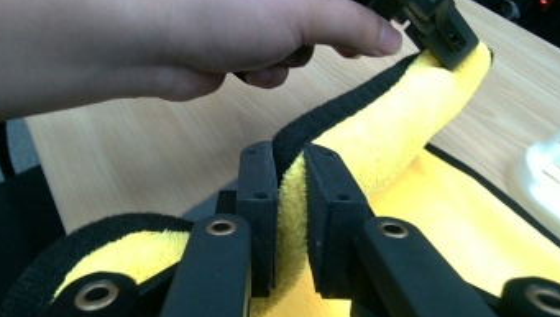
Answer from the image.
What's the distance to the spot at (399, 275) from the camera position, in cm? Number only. 6.0
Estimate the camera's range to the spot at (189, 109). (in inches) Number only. 10.8
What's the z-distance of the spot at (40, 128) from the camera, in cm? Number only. 23.2
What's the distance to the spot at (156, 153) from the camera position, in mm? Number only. 240
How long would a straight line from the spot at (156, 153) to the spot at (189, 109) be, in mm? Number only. 51
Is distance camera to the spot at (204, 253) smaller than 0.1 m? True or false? true
